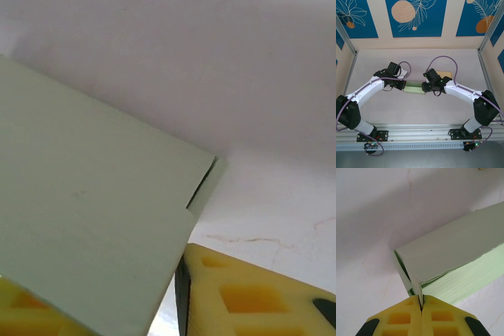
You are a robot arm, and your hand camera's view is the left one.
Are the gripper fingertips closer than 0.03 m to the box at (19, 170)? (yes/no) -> No
